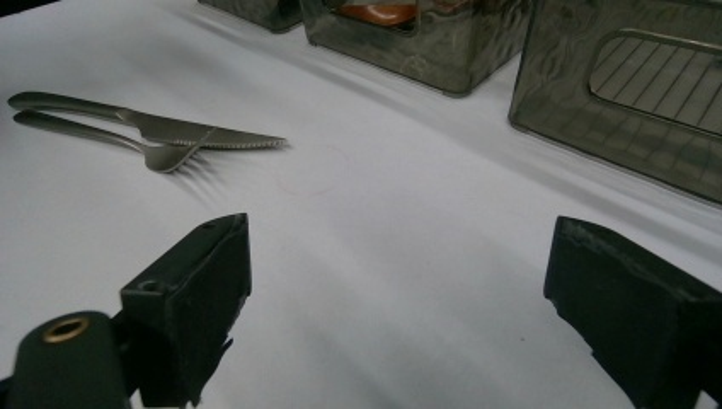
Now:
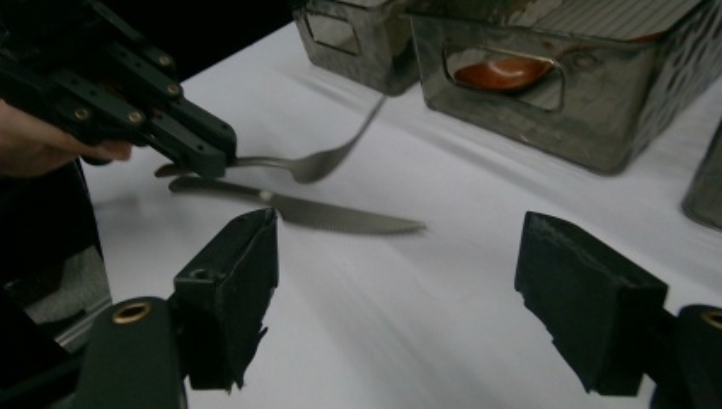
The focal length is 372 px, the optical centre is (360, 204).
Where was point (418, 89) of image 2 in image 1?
[301, 28]
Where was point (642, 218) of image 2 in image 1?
[480, 128]
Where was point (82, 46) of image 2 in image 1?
out of view
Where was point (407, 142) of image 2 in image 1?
[288, 71]
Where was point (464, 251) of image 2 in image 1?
[329, 156]
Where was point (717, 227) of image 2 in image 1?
[530, 131]
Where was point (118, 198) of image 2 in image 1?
out of view
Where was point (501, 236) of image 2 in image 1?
[364, 143]
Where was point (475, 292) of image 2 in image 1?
[336, 187]
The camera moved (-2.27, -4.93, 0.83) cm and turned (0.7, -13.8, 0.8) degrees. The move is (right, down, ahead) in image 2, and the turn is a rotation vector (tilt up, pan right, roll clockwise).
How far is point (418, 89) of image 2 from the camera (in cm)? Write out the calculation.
In image 1: (301, 28)
Lens distortion: small
Corrected for the turn = (301, 28) rotated by (-0.7, 13.8, -0.8) degrees = (389, 35)
Parallax in y = 35 - 89 = -54 px
Pixels from centre = 35 - 204 = -169 px
Depth = (focal length · move down - pixels from centre · move ahead) / parallax = (372 · (-4.93) - (-169) · 0.83) / (-54) = (-1833.96 - (-140.27)) / (-54) = -1693.69 / (-54) = 31.4 cm
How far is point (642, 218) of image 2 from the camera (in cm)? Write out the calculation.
In image 1: (480, 128)
Lens distortion: small
Corrected for the turn = (480, 128) rotated by (-0.7, 13.8, -0.8) degrees = (588, 122)
Parallax in y = 122 - 218 = -96 px
Pixels from centre = 122 - 204 = -82 px
Depth = (focal length · move down - pixels from centre · move ahead) / parallax = (372 · (-4.93) - (-82) · 0.83) / (-96) = (-1833.96 - (-68.06)) / (-96) = -1765.9 / (-96) = 18.4 cm
